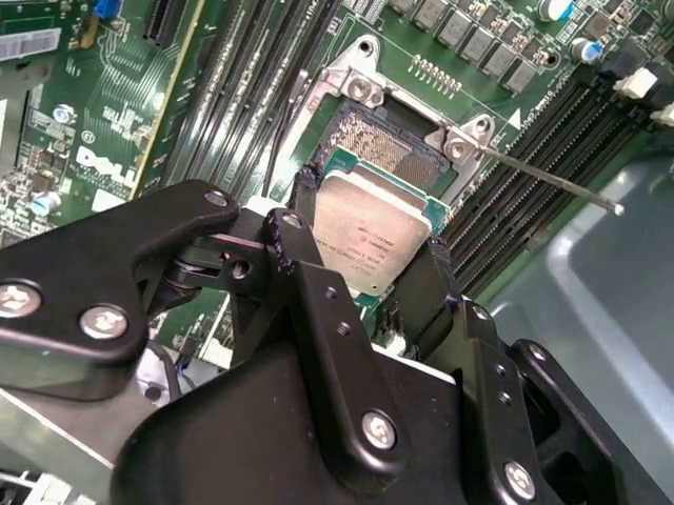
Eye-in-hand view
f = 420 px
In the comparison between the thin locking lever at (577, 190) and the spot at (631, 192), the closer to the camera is the thin locking lever at (577, 190).
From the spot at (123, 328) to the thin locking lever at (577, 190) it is 11.8cm.
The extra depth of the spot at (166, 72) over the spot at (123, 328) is 9.8cm.
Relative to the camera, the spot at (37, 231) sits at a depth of 19.9cm.
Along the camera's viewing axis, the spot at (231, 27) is 14.8cm out.
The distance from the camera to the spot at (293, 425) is 6.4cm.
